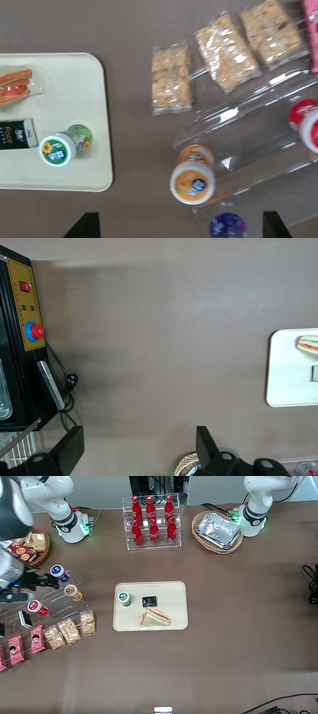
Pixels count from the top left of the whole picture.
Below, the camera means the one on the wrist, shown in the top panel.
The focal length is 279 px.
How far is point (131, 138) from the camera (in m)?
0.519
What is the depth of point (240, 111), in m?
0.491
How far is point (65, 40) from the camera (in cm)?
48.5
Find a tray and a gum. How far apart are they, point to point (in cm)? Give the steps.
Tray: at (97, 180), depth ≈ 54.2 cm
Gum: at (65, 146), depth ≈ 44.1 cm
Offset in the image plane ≈ 7.8 cm
Depth offset = 54.2 - 44.1 = 10.1 cm
Straight-line distance = √(offset in the image plane² + depth offset²) = √(7.8² + 10.1²) = 12.8 cm
